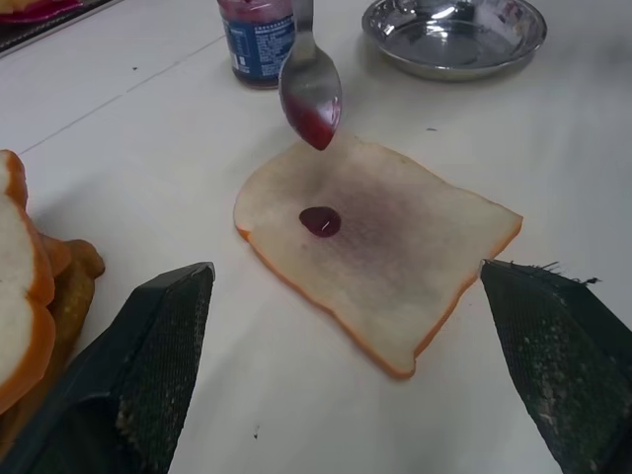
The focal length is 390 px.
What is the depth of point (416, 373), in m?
0.169
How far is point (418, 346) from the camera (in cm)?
16.6
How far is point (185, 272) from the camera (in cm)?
8.5
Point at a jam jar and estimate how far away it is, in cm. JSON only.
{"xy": [255, 41], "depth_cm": 27.8}
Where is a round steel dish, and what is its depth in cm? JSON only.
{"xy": [454, 33], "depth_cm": 33.0}
